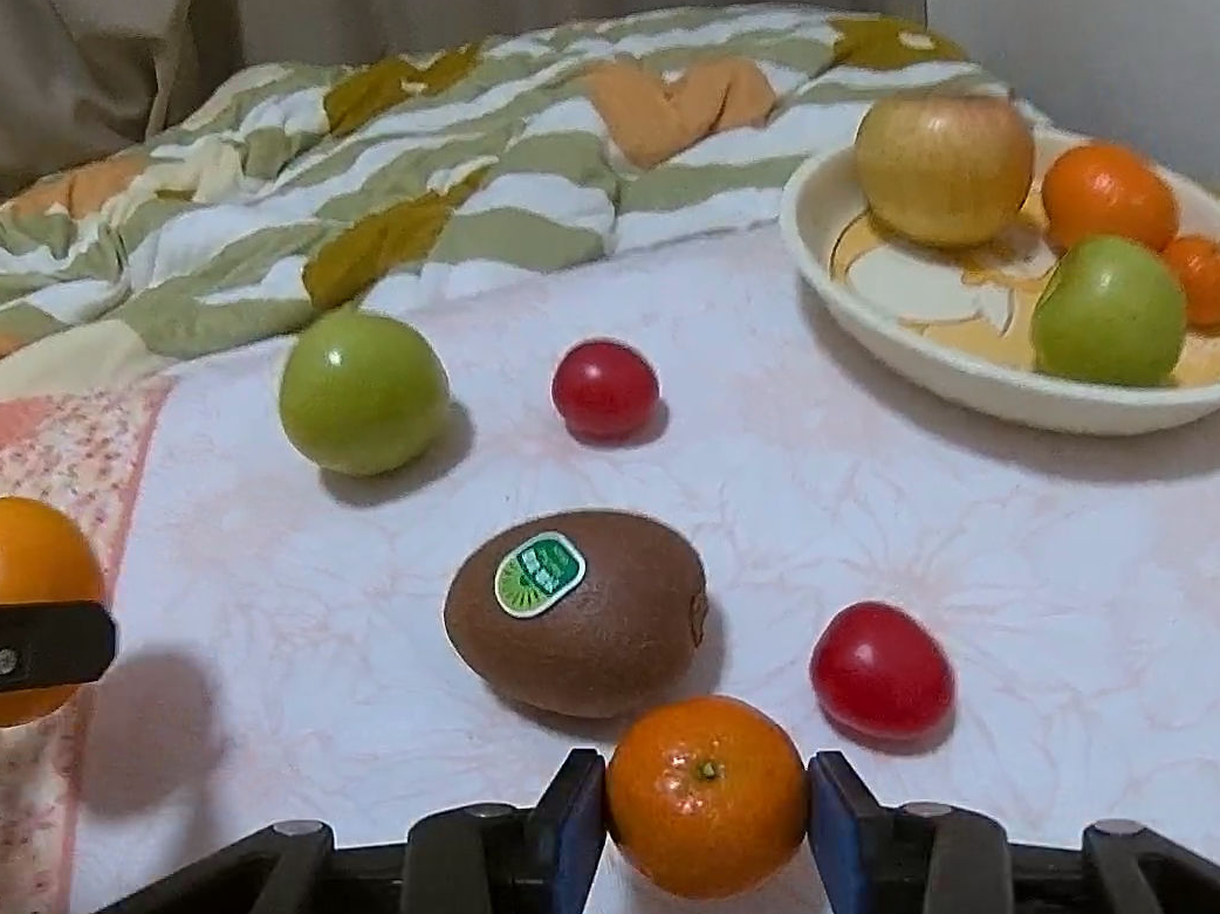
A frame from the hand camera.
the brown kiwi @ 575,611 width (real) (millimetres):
63
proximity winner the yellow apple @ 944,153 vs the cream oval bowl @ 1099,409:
cream oval bowl
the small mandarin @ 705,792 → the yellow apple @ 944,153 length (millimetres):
260
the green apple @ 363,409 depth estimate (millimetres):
246
